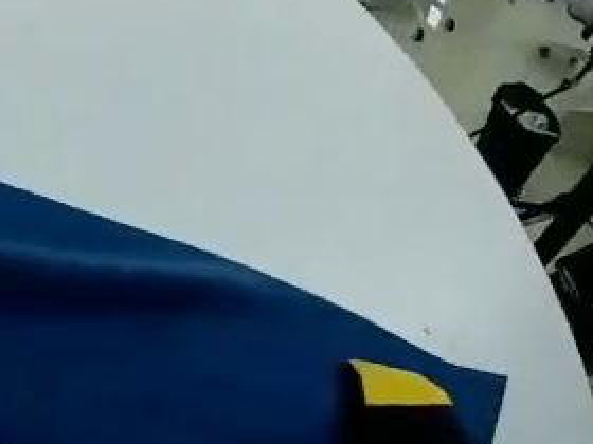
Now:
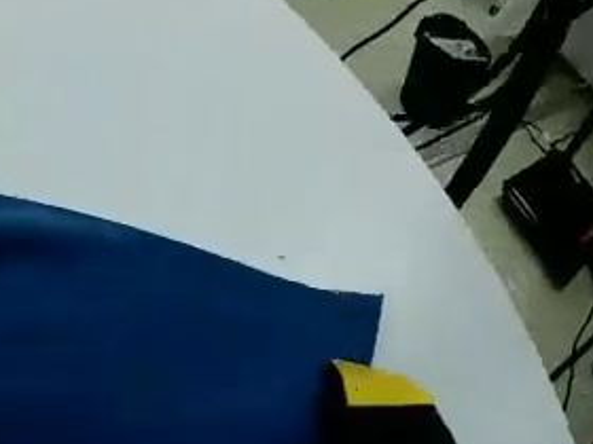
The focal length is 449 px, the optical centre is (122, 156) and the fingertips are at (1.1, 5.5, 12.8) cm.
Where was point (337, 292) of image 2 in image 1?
[458, 366]
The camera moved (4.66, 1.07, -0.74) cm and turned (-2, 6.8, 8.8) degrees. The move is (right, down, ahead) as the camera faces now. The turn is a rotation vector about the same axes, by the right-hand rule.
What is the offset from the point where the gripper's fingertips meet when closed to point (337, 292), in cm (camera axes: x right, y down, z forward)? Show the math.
Same point in image 1: (458, 366)
Lens distortion: too large to triangulate
Depth by eye ≈ 14.3 cm
Right of the camera ≈ 7.7 cm
Down from the camera ≈ 4.9 cm
From the fingertips = (right, down, depth) − fingertips = (7.7, 4.9, 14.3) − (1.1, 5.5, 12.8) = (6.6, -0.6, 1.5) cm
Between the fingers? no
